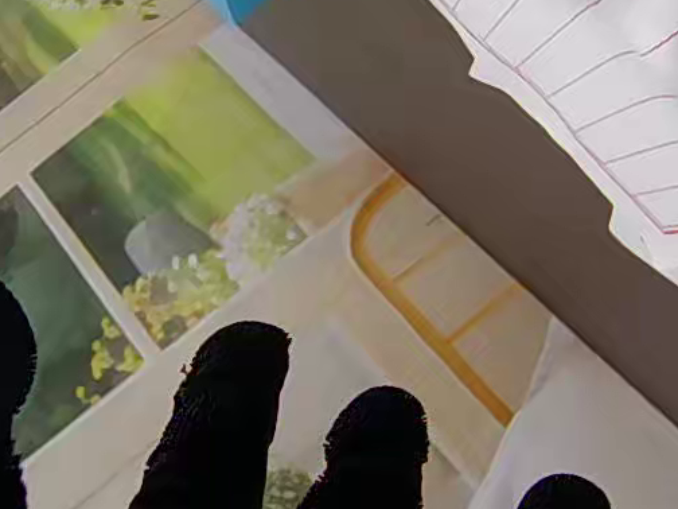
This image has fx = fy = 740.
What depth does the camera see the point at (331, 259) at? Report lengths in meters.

0.486

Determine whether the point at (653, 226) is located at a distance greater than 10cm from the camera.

yes

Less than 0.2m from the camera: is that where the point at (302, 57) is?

no

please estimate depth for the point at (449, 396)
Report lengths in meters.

0.454

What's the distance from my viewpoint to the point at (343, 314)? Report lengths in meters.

0.475

